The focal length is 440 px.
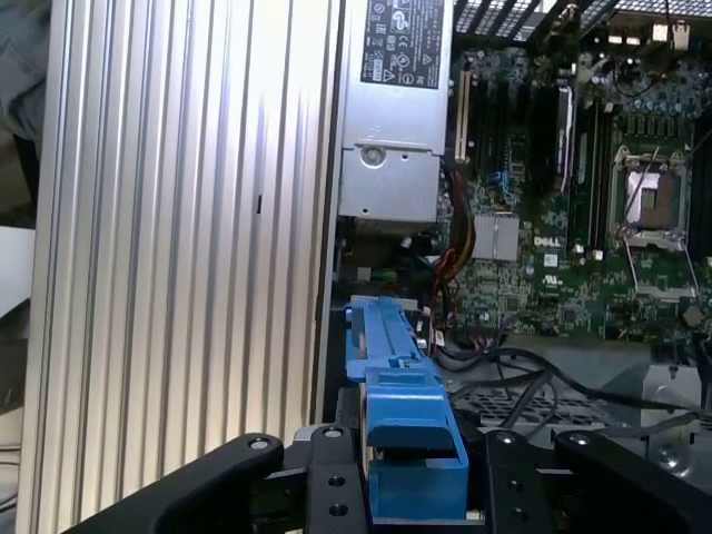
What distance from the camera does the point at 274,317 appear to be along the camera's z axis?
0.455 metres

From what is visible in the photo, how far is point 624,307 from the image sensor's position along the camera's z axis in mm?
437

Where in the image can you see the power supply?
(389,111)

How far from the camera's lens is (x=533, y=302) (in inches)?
17.17

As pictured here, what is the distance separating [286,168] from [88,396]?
0.307m

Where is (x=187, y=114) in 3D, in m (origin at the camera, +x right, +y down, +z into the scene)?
(-0.174, -0.165, 0.454)

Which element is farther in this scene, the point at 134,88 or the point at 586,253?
the point at 134,88

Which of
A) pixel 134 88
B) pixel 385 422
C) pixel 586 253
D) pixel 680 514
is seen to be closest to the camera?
pixel 680 514

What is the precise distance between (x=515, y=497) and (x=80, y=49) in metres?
0.558

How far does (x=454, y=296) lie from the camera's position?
1.416 feet

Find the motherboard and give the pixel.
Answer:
[580,200]

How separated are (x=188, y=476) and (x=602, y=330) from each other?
445 millimetres

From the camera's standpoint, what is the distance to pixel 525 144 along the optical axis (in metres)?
0.435

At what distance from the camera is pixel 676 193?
439 mm

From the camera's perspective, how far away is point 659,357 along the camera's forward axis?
1.458 feet

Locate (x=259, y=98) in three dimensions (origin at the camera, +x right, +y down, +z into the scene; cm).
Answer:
(-9.9, -18.2, 45.7)

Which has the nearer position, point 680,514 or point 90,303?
point 680,514

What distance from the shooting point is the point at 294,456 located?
11.0 cm

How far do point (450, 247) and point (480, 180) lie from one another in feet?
0.340
